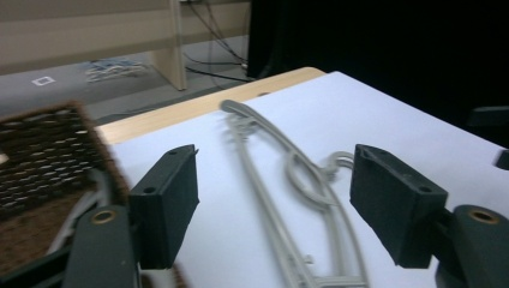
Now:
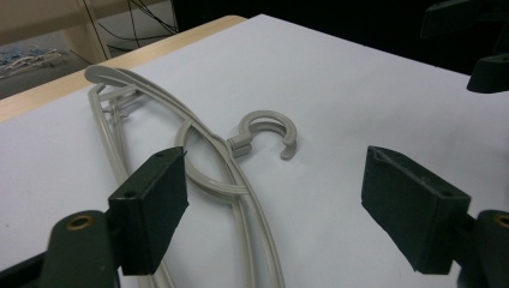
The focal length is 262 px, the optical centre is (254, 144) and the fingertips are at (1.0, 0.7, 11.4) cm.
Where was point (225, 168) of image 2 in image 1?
[318, 185]
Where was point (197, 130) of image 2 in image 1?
[299, 157]
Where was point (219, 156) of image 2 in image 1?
[313, 176]
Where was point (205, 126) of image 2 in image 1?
[306, 156]
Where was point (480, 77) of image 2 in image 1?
[506, 159]
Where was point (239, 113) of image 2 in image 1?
[325, 150]
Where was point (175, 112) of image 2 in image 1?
[281, 141]
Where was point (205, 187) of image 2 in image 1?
[306, 196]
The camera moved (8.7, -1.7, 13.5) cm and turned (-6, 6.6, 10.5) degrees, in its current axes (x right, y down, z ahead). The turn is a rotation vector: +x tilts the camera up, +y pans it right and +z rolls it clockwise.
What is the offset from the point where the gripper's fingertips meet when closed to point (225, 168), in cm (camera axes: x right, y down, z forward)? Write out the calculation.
Match in image 1: (318, 185)
Lens distortion: small
Corrected for the turn = (318, 185) rotated by (6, -6.6, -10.5) degrees = (290, 148)
Parallax in x = 290 - 225 = 65 px
Pixels from centre = 290 - 254 = 36 px
Depth = (focal length * move right - pixels from centre * move ahead) / parallax = (262 * 8.7 - 36 * 13.5) / 65 = (2279.4 - 486) / 65 = 1793.4 / 65 = 27.6 cm
Right of the camera = (x - centre x) * depth / focal length = (225 - 254) * 27.6 / 262 = -3.1 cm
Down from the camera = (y - centre y) * depth / focal length = (168 - 144) * 27.6 / 262 = 2.5 cm
From the fingertips = (right, down, depth) - fingertips = (-3.1, 2.5, 27.6) - (1.0, 0.7, 11.4) = (-4.1, 1.8, 16.2) cm
Between the fingers? no
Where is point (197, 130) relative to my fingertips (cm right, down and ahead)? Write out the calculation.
Match in image 1: (299, 157)
Lens distortion: small
Corrected for the turn = (299, 157) rotated by (6, -6.6, -10.5) degrees = (268, 124)
Parallax in x = 268 - 197 = 71 px
Pixels from centre = 268 - 254 = 14 px
Depth = (focal length * move right - pixels from centre * move ahead) / parallax = (262 * 8.7 - 14 * 13.5) / 71 = (2279.4 - 189) / 71 = 2090.4 / 71 = 29.4 cm
Right of the camera = (x - centre x) * depth / focal length = (197 - 254) * 29.4 / 262 = -6.4 cm
Down from the camera = (y - centre y) * depth / focal length = (130 - 144) * 29.4 / 262 = -1.6 cm
From the fingertips = (right, down, depth) - fingertips = (-6.4, -1.6, 29.4) - (1.0, 0.7, 11.4) = (-7.4, -2.3, 18.0) cm
Between the fingers? no
